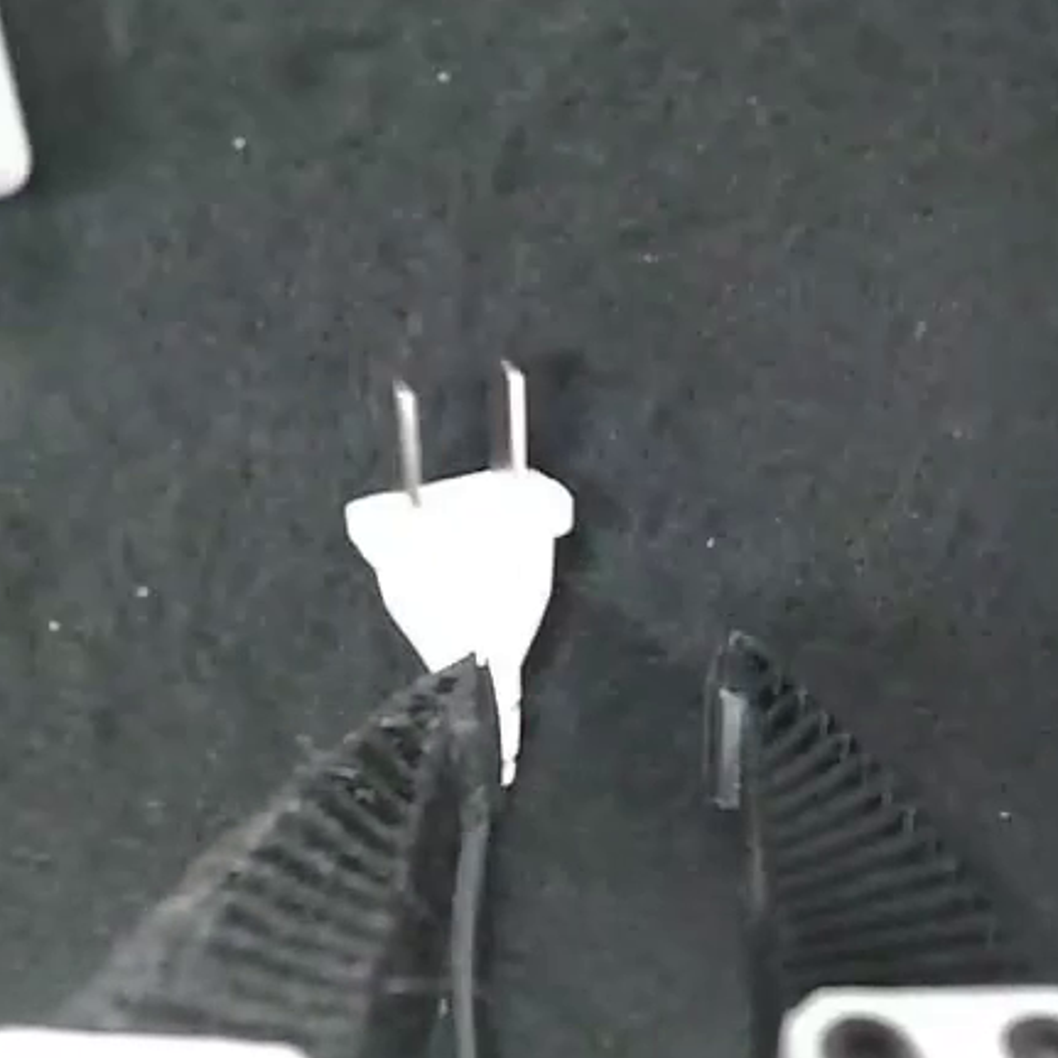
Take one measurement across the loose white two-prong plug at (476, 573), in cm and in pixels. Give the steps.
Physical size ≈ 2.2 cm
Opposite edges: (386, 610), (556, 541)
Apparent size = sqrt((556 - 386)^2 + (610 - 541)^2) = 183 px
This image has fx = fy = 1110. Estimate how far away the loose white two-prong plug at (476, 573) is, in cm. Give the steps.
Depth = focal length * physical size / apparent size = 1110 * 2.2 / 183 = 13.3 cm
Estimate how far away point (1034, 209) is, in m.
0.135
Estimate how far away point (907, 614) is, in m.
0.141
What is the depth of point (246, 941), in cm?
8.6
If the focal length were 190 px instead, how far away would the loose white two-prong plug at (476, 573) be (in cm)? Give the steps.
Depth = focal length * physical size / apparent size = 190 * 2.2 / 183 = 2.3 cm
